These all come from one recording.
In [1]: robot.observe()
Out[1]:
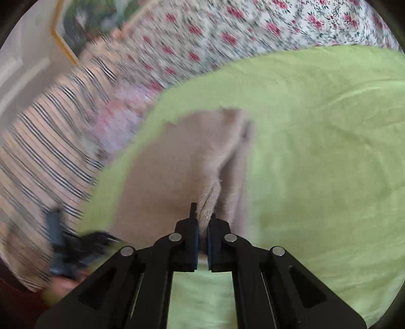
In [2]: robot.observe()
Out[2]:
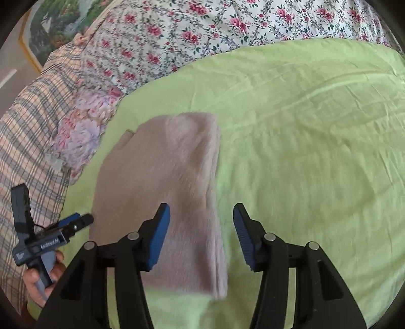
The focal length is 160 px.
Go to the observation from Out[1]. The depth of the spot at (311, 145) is 192 mm.
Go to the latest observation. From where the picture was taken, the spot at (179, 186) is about 169 mm away.
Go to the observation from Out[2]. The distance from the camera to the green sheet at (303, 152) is 174 mm.
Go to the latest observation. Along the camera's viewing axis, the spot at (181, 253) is 144 mm out.
